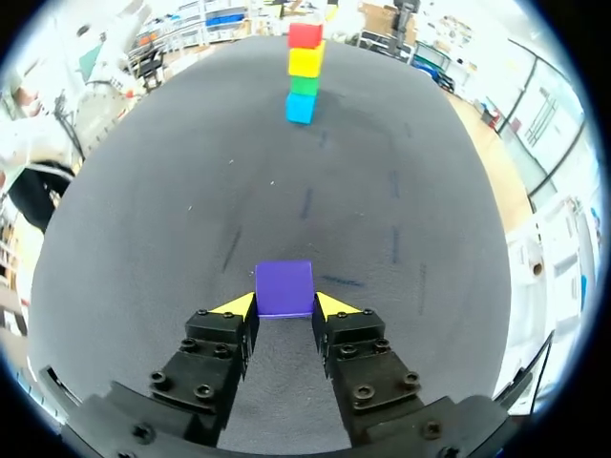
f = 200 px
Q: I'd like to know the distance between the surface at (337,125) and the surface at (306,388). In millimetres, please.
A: 269
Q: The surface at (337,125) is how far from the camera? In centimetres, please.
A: 22.6
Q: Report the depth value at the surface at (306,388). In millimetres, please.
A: 105
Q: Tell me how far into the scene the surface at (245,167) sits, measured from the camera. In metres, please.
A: 0.188
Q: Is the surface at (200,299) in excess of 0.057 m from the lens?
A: yes
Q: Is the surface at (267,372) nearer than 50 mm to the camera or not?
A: no
